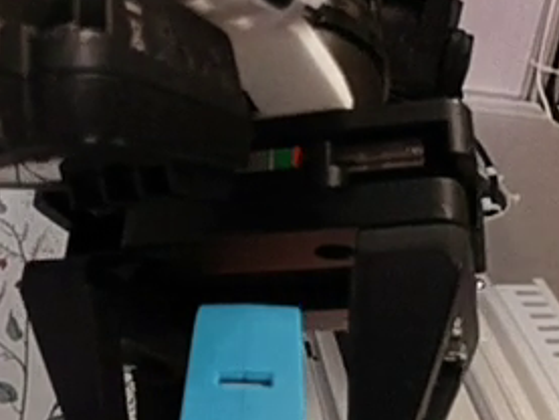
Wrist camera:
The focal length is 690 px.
<question>Point [233, 9] or point [265, 249]: which one is nearer the camera?</question>
<answer>point [233, 9]</answer>
<question>Point [112, 277] or point [444, 324]: which one is nearer the camera?</question>
<answer>point [444, 324]</answer>
<question>Point [325, 217] or point [543, 245]: which one is nearer the camera?</question>
<answer>point [325, 217]</answer>
<question>Is point [152, 346] more distant from the camera than 30 cm?</question>
<answer>no</answer>
<question>how far away is point [265, 249] from point [112, 277]
Round it.</question>
<answer>~4 cm</answer>
<question>Please compute the straight-line distance between point [444, 324] and point [325, 217]. Round it.</question>
<answer>~3 cm</answer>
